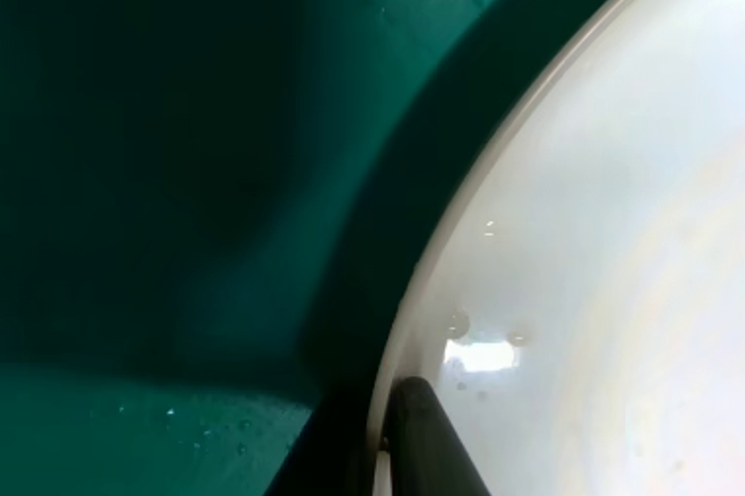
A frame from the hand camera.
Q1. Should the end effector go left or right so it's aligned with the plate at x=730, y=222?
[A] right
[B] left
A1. A

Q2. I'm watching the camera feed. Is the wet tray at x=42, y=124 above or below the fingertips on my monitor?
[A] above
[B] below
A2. A

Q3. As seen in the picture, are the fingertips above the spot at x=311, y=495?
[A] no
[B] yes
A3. B

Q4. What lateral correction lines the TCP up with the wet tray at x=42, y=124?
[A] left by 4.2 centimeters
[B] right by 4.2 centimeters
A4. A

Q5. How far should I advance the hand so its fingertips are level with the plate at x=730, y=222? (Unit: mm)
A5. 13 millimeters

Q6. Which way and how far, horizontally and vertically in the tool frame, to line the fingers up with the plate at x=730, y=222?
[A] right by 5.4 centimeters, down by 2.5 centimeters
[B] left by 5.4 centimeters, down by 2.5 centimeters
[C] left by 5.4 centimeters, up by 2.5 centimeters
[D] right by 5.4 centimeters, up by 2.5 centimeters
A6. D

